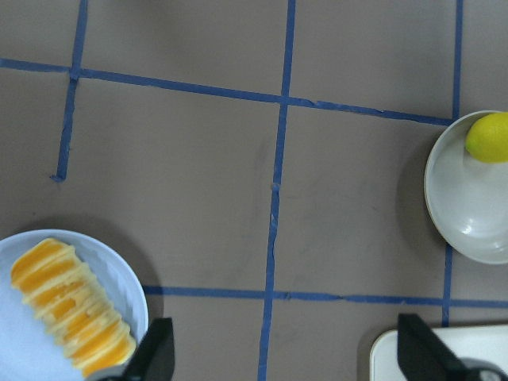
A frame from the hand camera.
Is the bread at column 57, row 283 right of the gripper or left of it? left
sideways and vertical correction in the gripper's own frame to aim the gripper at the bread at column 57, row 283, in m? left 0.211 m and down 0.054 m
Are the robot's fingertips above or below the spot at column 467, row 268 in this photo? below
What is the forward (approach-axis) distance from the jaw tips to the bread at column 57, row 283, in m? 0.202 m
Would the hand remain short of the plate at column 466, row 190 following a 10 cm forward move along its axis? yes
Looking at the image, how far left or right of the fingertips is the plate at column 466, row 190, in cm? right 26.6 cm
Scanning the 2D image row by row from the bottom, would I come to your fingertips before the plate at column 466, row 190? yes
